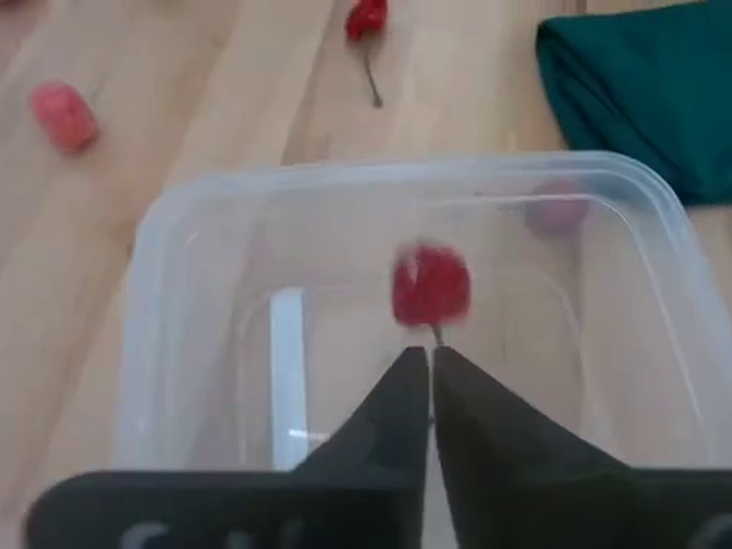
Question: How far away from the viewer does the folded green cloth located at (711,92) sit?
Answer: ~0.231 metres

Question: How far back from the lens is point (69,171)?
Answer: ~0.220 metres

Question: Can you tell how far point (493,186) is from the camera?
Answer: ~0.179 metres

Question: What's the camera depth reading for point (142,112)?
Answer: ~0.235 metres

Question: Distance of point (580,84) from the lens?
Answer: ~0.233 metres

